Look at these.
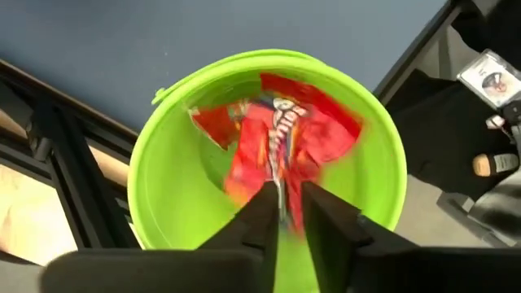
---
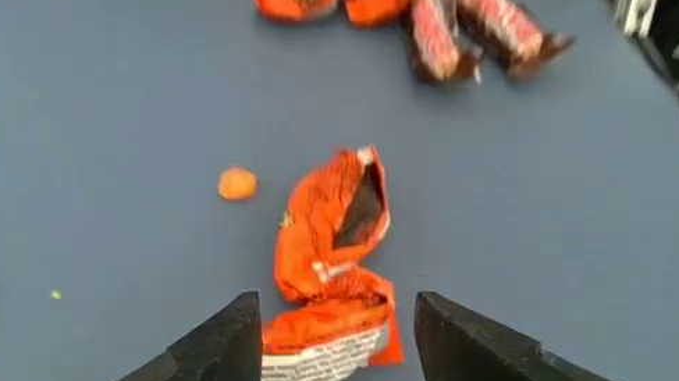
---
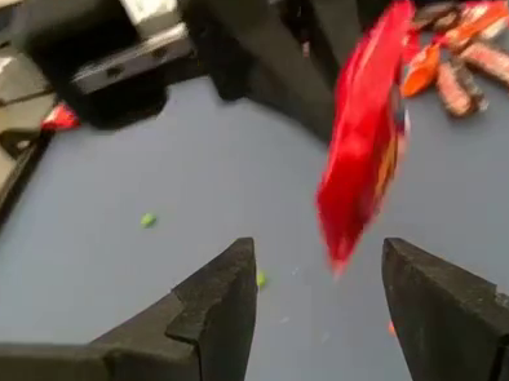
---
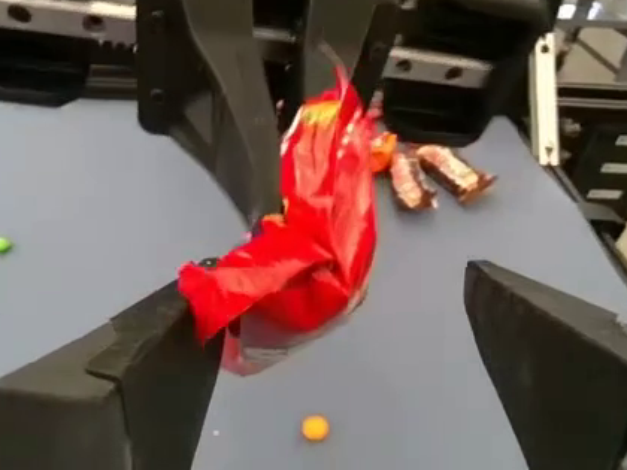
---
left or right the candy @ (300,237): Left.
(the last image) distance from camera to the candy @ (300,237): 9 cm.
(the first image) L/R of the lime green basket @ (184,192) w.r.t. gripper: Left.
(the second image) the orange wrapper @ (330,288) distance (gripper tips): 6 cm.
